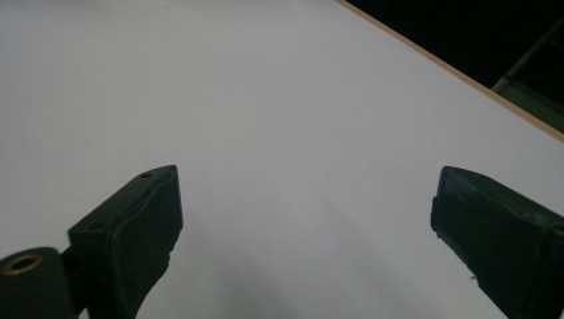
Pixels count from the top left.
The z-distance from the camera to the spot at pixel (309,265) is 6 inches.
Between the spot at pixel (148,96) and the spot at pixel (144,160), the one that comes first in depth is the spot at pixel (144,160).
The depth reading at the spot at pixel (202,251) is 5 inches.
